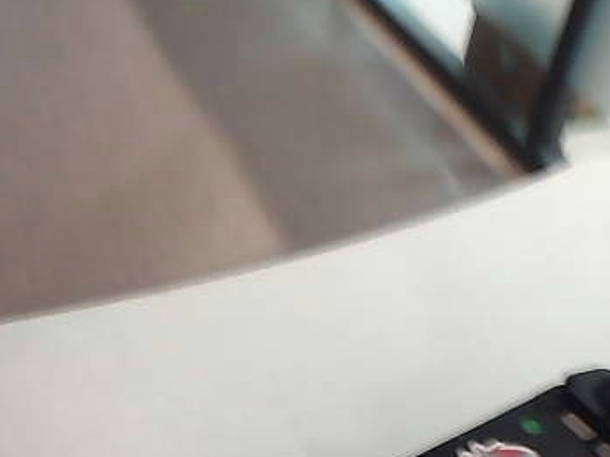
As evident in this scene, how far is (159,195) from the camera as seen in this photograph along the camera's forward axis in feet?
6.021

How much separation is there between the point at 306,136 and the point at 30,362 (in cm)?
165.1

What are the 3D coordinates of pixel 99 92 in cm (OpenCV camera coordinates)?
(-52.1, -34.8, 212.7)

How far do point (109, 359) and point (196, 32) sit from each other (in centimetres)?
207.1

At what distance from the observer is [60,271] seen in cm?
162.3

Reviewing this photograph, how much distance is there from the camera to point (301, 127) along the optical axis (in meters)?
2.113

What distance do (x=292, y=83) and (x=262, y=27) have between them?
33.6cm

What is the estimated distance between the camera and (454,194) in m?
1.957

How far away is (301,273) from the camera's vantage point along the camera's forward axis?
21.73 inches

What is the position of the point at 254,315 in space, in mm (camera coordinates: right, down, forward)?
(-32, 56, 517)

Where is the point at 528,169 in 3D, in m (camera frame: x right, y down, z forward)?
(0.592, -0.157, 2.072)

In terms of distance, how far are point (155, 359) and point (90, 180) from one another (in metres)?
1.432

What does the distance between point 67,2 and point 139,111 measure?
602 mm

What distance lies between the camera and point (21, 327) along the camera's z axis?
49.2 cm

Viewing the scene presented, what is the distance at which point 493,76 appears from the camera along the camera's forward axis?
2.246m

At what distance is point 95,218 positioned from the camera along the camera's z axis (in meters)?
1.750

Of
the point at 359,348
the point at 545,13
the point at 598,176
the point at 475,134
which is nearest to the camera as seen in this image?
the point at 359,348

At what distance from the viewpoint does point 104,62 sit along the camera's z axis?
223.7 cm

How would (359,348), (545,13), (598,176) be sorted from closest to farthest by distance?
(359,348) < (598,176) < (545,13)

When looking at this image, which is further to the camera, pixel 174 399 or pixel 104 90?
pixel 104 90

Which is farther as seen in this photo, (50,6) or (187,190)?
(50,6)

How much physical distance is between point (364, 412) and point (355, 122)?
1750 millimetres

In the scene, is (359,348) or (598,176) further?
(598,176)
